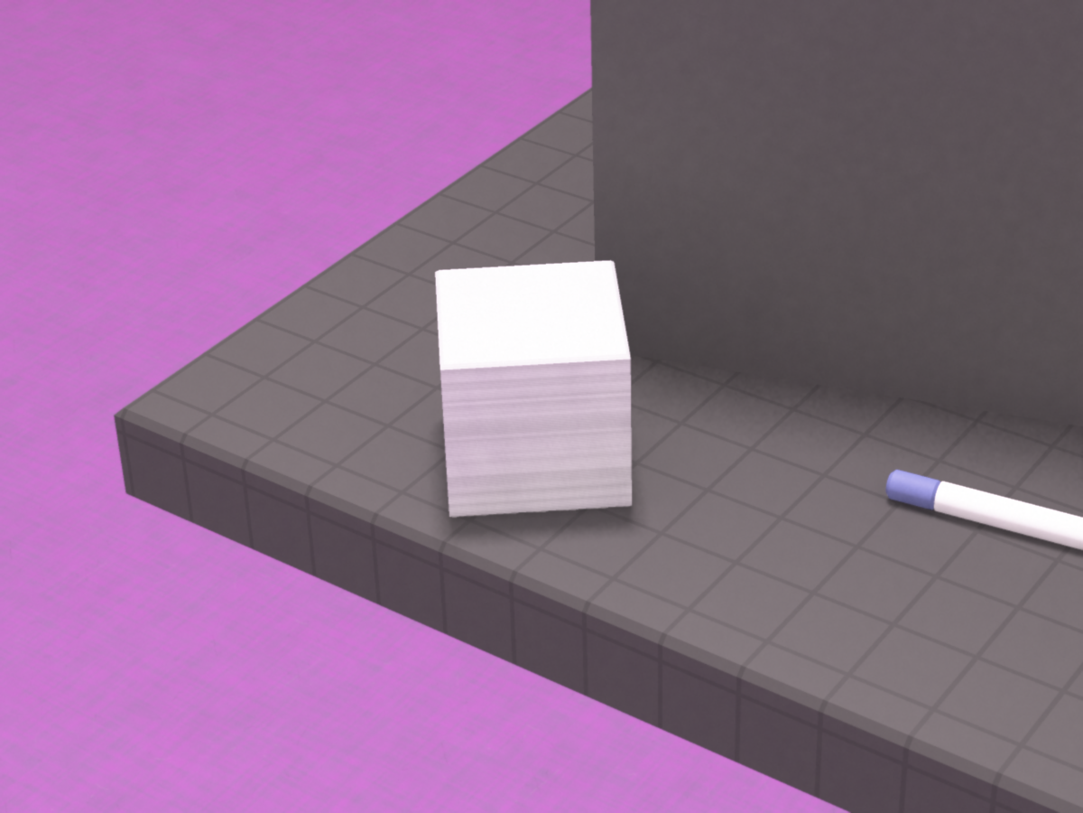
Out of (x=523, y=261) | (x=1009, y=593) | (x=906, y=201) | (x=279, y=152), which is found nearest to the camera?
(x=1009, y=593)

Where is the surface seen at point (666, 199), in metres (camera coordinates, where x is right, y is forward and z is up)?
(0.033, 0.623, 0.054)

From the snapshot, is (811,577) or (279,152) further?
(279,152)

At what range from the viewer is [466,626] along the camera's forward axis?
59.5 centimetres

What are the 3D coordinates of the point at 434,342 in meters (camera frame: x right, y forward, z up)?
(-0.030, 0.662, 0.018)

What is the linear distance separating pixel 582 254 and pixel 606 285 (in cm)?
10.3

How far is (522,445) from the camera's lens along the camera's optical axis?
0.583 m

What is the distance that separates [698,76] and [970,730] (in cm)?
18.0

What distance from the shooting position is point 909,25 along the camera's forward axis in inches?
22.61

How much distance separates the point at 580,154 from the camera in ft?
2.462

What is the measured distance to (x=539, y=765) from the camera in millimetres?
1583

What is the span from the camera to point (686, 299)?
2.094 feet

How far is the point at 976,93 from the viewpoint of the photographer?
57.8cm

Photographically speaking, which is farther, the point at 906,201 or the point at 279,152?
the point at 279,152

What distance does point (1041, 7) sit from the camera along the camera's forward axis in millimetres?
561

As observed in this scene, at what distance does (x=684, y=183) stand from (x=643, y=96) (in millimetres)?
26

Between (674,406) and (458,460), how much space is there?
0.075 m
